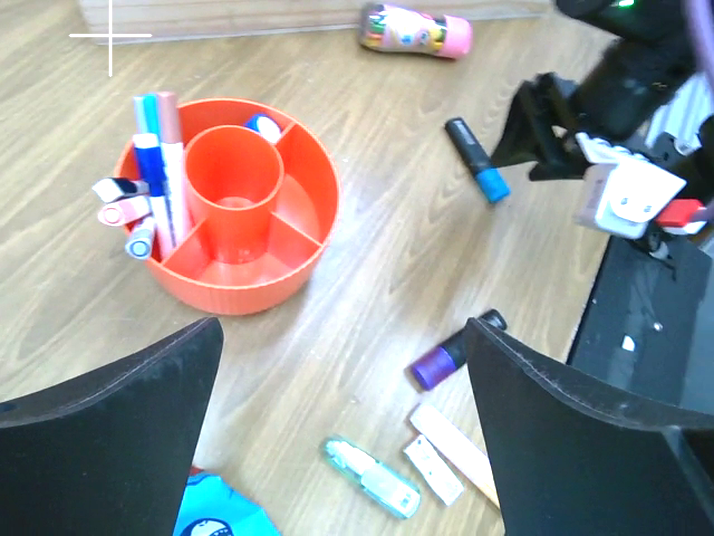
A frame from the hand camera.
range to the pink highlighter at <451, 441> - 35.9 cm.
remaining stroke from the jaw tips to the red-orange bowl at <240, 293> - 9.2 cm.
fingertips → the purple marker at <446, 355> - 25.2 cm.
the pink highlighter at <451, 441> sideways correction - Right: 8.2 cm.
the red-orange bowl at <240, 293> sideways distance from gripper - Left: 7.1 cm.
